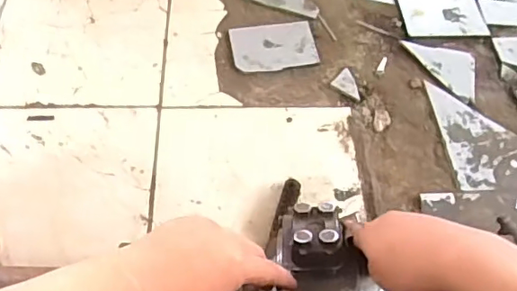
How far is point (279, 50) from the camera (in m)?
1.19
